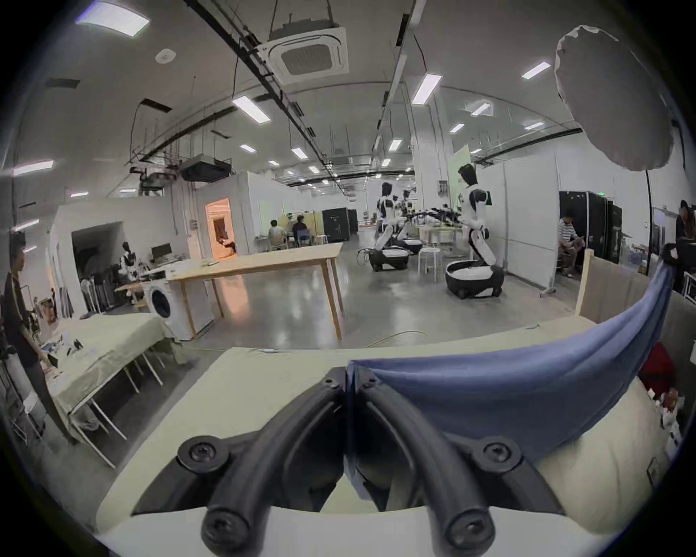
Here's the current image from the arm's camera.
### I'd like the distance from the camera to the surface at (222, 235). Report lengths in metres. Tell me briefly.
6.58m or so.

### How much distance separates the camera from the surface at (525, 224)? Report lengths in metres. Tell me briefly.
Somewhere near 2.12m.

### Camera-to-surface at (231, 326) range? Report lengths in metres. Tell me briefly.
2.17m, roughly.

### Tell me how far into the scene the surface at (465, 305) sits, measured from the camera. Report lengths in metres. Tell me briefly.
Estimated at 2.03m.

### how far is it the surface at (382, 345) to the surface at (231, 326)
Report lengths in metres. Tell me briefly.
I get 1.76m.

### From the surface at (238, 359), how far is the surface at (465, 305)? Report lengths in metres. Tell me briefly.
Estimated: 2.16m.

